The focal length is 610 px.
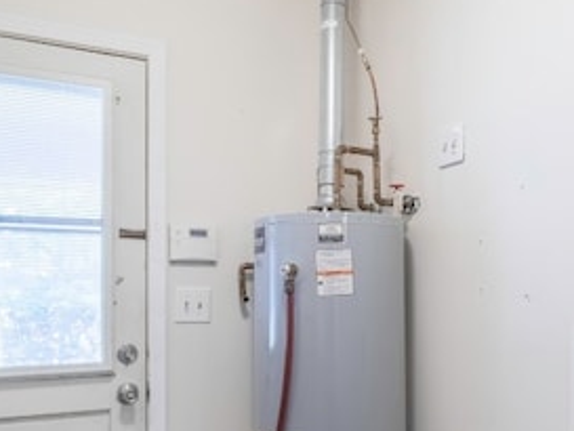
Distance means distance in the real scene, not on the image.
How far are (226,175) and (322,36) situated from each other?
2.00 feet

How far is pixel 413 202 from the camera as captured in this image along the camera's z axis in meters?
2.08

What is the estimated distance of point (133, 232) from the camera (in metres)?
2.13

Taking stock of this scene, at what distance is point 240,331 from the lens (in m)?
2.24

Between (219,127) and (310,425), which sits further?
(219,127)

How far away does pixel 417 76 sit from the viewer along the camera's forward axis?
2.13 metres

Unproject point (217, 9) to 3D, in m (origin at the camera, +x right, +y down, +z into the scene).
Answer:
(-0.23, -0.74, 2.36)

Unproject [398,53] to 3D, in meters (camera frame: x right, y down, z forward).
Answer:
(0.42, -0.58, 2.25)

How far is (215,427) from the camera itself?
216 cm

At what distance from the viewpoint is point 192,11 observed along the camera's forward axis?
7.64ft

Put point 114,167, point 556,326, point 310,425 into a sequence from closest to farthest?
point 556,326, point 310,425, point 114,167

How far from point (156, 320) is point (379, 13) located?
1410 mm

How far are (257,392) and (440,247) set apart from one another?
30.0 inches

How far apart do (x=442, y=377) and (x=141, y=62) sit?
1.48 metres

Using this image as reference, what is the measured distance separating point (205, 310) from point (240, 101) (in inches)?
30.7

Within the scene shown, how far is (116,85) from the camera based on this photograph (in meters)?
2.18

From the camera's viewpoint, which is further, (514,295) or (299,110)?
(299,110)

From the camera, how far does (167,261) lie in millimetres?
2161

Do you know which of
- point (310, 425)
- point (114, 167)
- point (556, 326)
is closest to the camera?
point (556, 326)

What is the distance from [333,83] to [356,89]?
0.99 ft

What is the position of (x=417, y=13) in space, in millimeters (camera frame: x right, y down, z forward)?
(466, -693, 2163)

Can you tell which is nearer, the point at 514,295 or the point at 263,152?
the point at 514,295

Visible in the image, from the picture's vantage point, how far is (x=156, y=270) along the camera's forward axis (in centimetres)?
214
